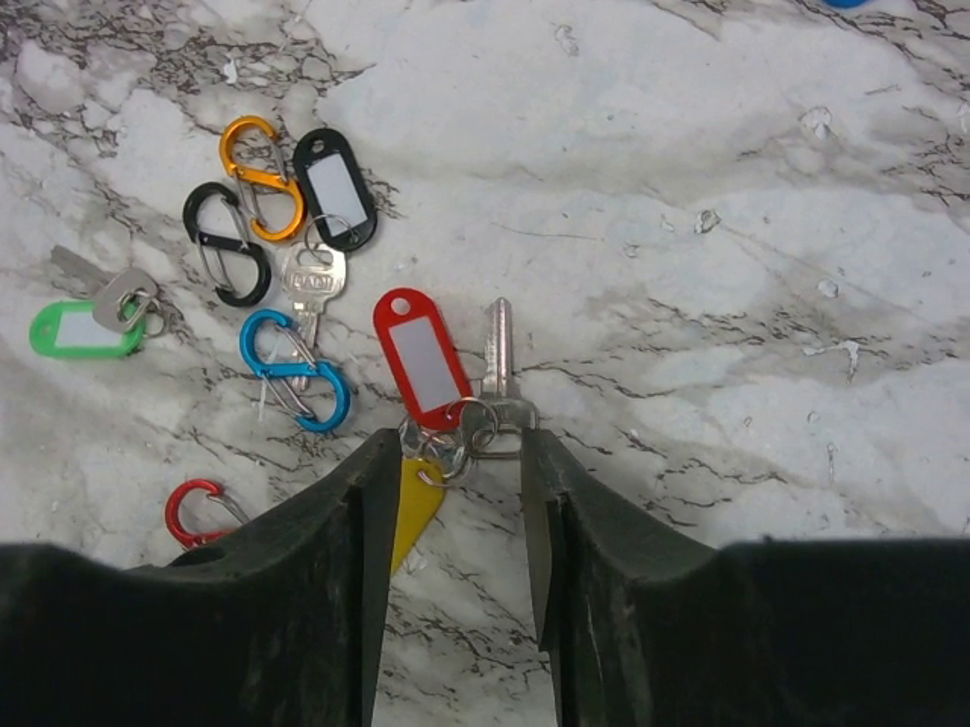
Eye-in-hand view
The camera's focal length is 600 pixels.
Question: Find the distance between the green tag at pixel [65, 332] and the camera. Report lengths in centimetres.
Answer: 22.7

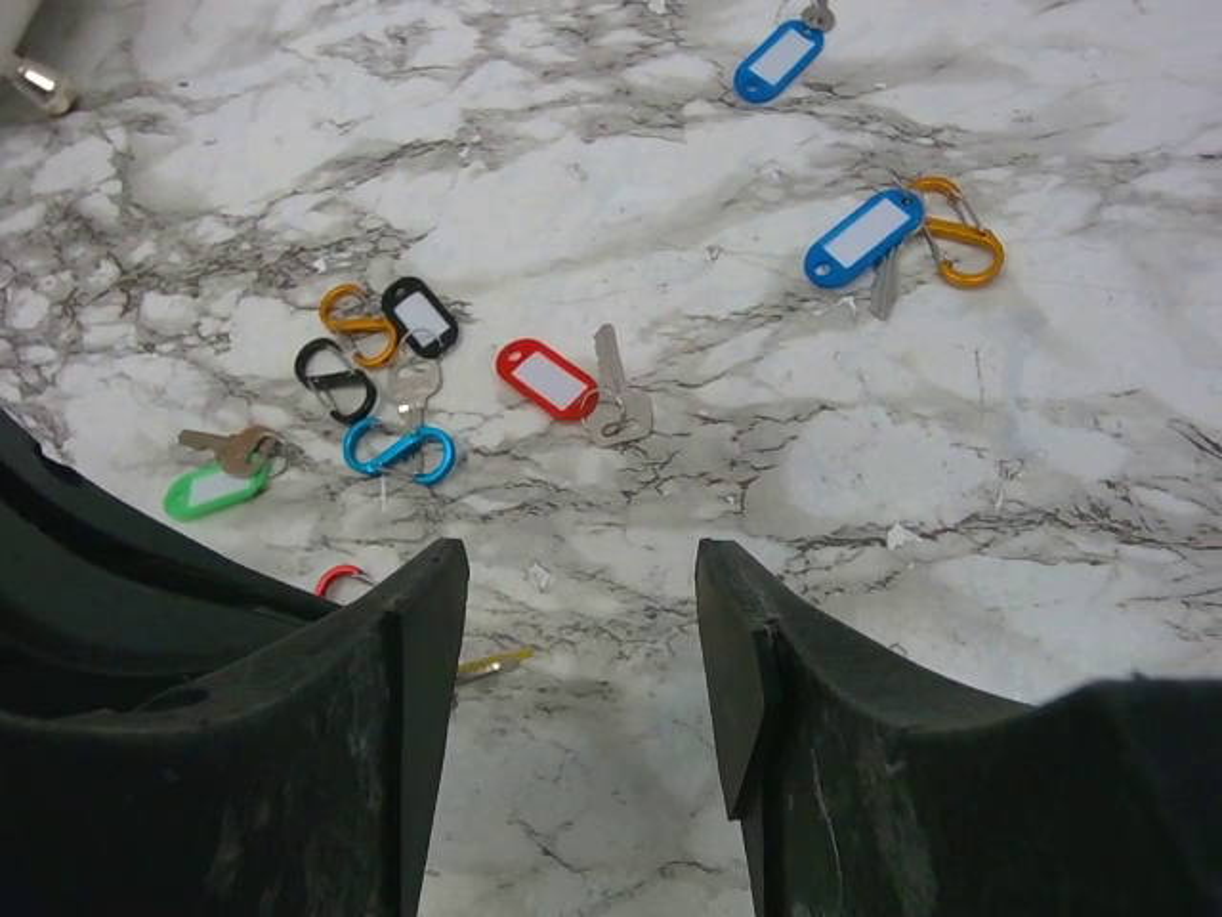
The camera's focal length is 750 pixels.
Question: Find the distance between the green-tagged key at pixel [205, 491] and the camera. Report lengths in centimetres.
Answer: 31.4

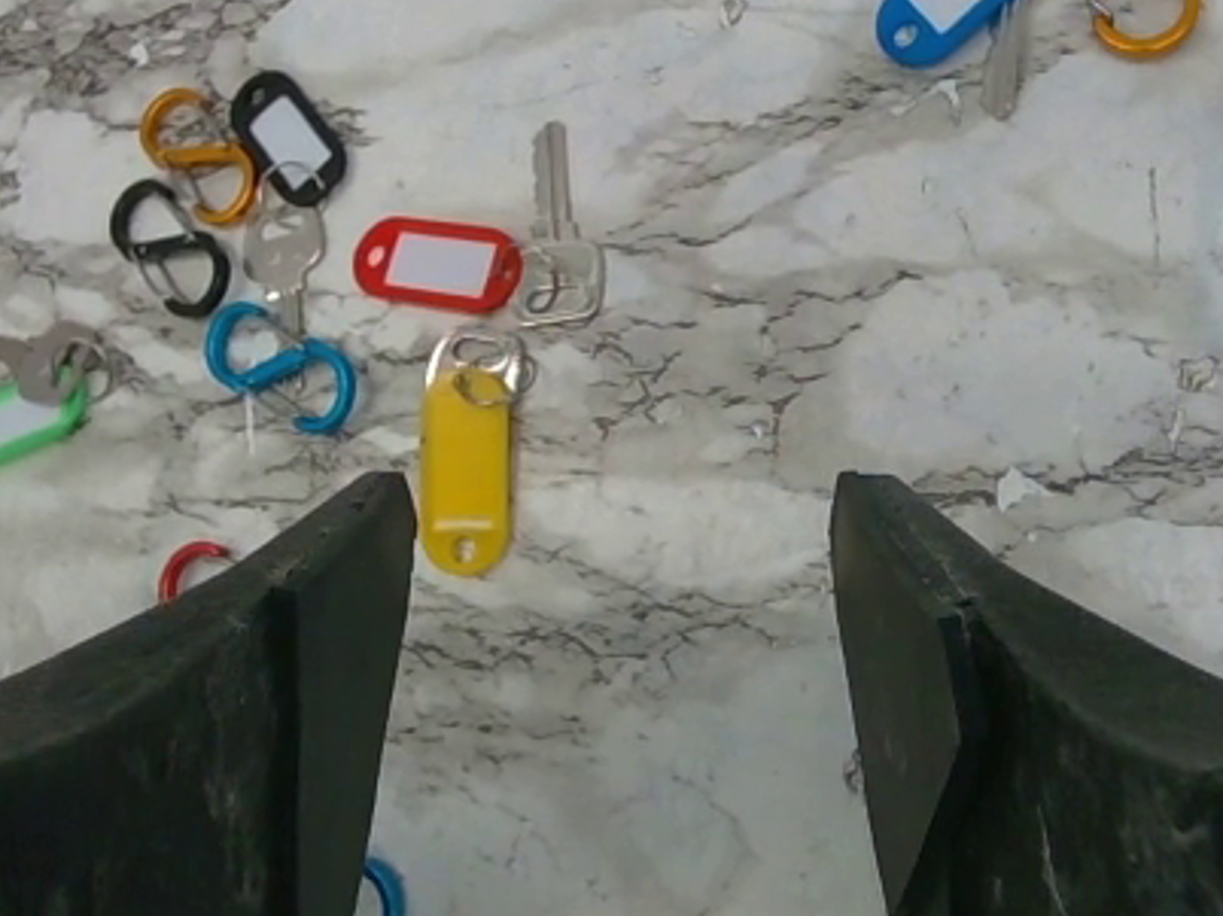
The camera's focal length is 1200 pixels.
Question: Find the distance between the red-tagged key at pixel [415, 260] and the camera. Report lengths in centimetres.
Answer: 30.3

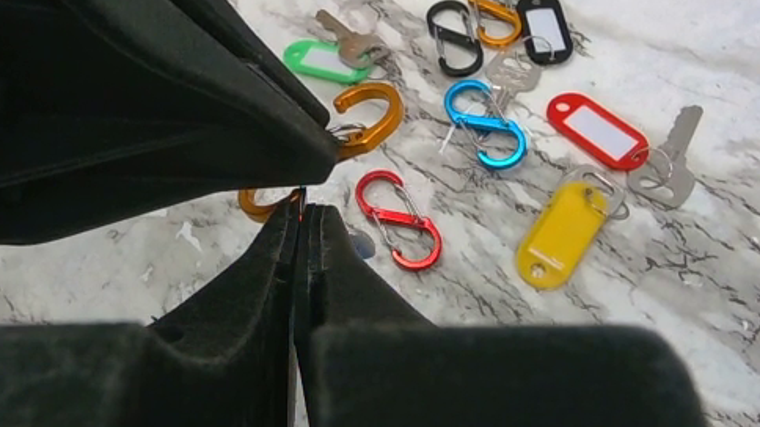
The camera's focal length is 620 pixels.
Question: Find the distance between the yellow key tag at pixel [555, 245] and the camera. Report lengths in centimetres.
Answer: 24.9

